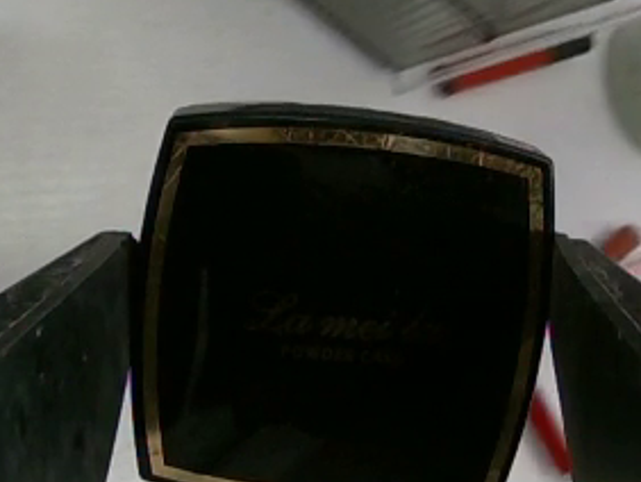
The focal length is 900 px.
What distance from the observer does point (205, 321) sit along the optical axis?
0.145m

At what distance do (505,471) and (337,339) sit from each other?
37 millimetres

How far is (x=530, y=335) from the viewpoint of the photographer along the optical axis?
144mm

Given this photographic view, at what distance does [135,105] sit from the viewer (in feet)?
0.946

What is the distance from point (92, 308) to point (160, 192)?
23 mm

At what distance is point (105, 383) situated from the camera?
136 millimetres

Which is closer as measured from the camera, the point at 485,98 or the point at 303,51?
the point at 303,51

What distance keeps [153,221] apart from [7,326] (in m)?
0.041

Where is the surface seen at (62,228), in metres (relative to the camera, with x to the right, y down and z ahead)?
(-0.076, -0.004, 0.271)

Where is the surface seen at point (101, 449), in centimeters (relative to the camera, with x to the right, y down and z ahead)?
(-3.2, 3.0, 13.4)

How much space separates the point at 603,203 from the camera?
437 mm

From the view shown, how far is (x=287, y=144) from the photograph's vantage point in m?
0.139

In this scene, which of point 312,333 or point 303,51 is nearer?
point 312,333

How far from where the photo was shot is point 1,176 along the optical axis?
0.261m

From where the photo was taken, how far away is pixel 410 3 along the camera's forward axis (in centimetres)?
29.5

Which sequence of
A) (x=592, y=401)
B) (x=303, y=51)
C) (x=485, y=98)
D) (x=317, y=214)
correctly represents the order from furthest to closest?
(x=485, y=98) → (x=303, y=51) → (x=317, y=214) → (x=592, y=401)

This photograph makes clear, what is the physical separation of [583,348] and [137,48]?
0.209 meters
